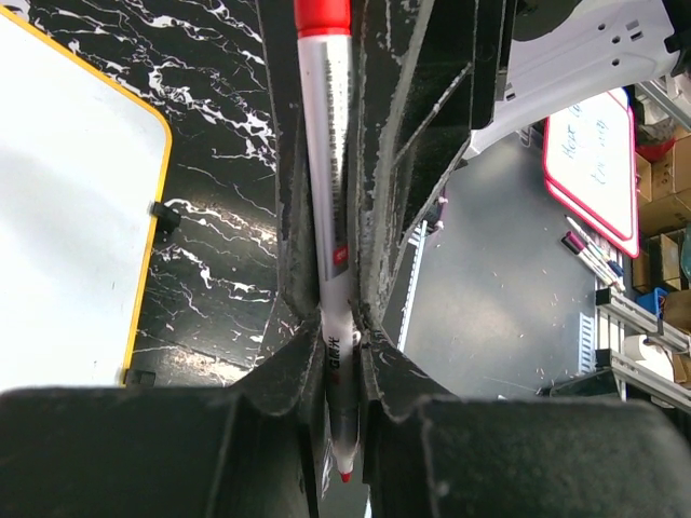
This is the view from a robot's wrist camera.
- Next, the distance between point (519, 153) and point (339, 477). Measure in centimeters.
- Roughly 60 centimeters.
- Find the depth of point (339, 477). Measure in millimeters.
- Roughly 437 millimeters.
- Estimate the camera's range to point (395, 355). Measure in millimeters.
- Roughly 107 millimeters.
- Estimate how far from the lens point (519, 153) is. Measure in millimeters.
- Roughly 741 millimeters.
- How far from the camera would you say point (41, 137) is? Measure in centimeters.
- Roughly 31 centimeters.
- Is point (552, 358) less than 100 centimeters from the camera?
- Yes.
